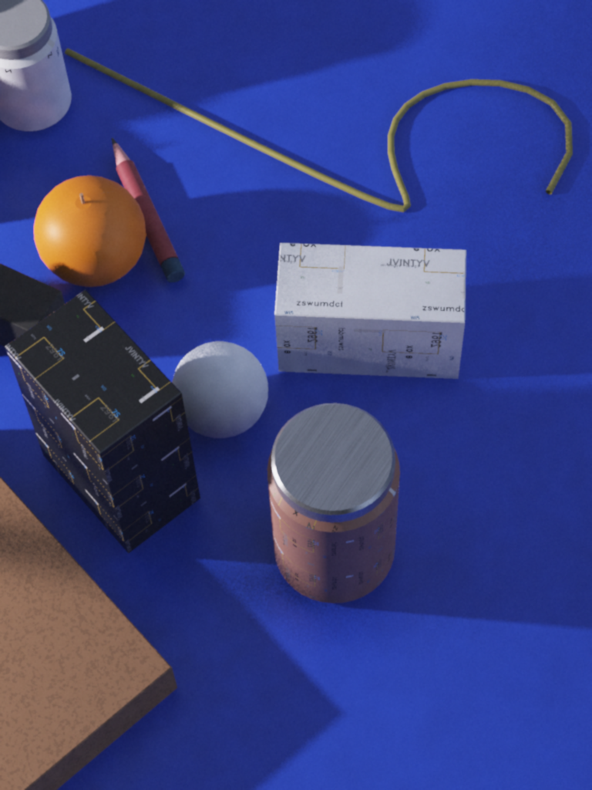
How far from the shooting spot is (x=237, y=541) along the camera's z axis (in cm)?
117.9

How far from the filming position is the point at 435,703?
1.123 metres

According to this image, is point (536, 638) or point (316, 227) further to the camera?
point (316, 227)

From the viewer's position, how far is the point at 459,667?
3.719 ft

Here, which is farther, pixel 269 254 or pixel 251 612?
pixel 269 254

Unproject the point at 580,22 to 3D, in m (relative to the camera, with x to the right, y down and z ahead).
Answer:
(0.226, -0.296, 1.379)

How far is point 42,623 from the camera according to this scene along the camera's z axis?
1.110 meters

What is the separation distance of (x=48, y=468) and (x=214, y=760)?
9.44 inches

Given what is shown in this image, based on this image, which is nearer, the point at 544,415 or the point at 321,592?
the point at 321,592

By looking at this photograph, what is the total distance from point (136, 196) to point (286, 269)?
171 millimetres

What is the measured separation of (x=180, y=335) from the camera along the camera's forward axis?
1.255 meters

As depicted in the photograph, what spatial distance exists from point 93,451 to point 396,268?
0.261m

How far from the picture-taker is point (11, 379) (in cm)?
124.2

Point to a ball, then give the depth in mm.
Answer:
[221, 389], 1162 mm

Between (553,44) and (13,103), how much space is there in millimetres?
424

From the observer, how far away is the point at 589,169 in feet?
4.310

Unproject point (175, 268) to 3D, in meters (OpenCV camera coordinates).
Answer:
(-0.088, -0.092, 1.265)

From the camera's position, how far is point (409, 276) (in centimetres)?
117.9
